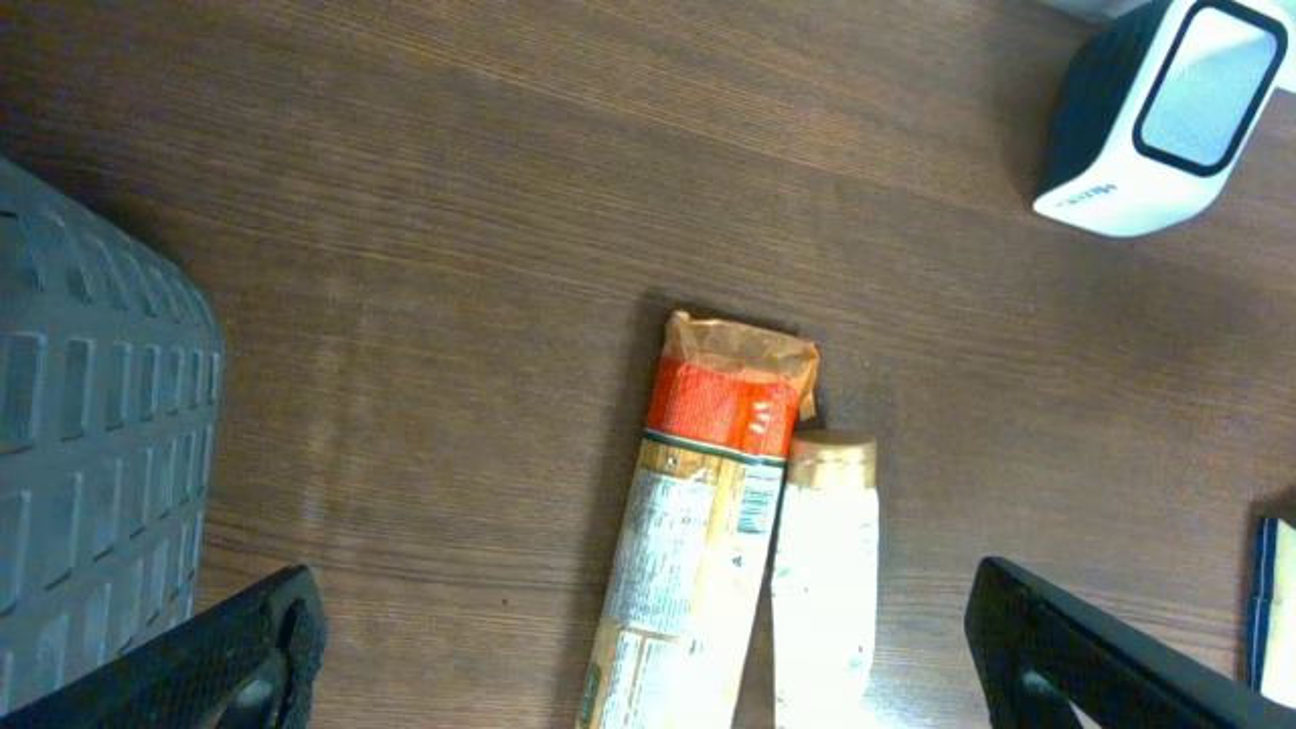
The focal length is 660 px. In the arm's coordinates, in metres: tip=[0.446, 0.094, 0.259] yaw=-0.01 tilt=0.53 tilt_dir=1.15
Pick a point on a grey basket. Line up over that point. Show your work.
Grey basket: pixel (110, 333)
Where the gripper would land: (533, 438)
Offset right in the image ≈ -0.129 m
Offset up in the image ≈ 0.044 m
Image right, in the arm's axes = (cos(yaw), sin(yaw)) = (cos(-0.01), sin(-0.01)) = (1.000, -0.010)
Image up, in the arm's axes = (-sin(yaw), cos(yaw)) = (0.010, 1.000)
Move = offset right × image right + offset up × image up = -0.129 × (1.000, -0.010) + 0.044 × (0.010, 1.000) = (-0.129, 0.045) m
Goal = tip + move = (0.446, 0.094) + (-0.129, 0.045) = (0.317, 0.139) m
Distance to move = √((-0.129)² + 0.045²) = 0.137 m
Lined up to begin with (within 0.02 m)? 0.137 ≥ 0.02, so no
